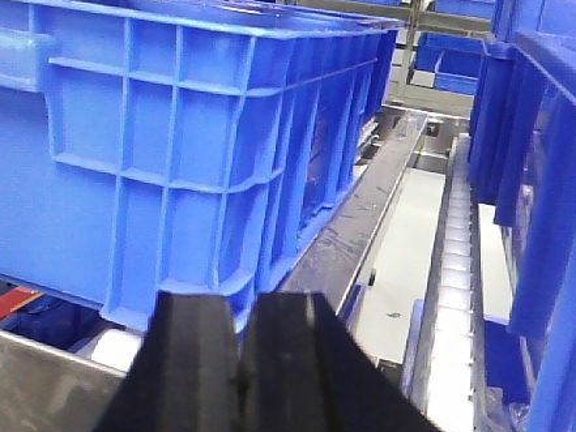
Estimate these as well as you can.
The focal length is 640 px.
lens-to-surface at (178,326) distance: 10 centimetres.
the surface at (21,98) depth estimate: 31 centimetres.
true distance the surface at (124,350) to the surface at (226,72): 15 centimetres.
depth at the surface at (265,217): 36 centimetres.
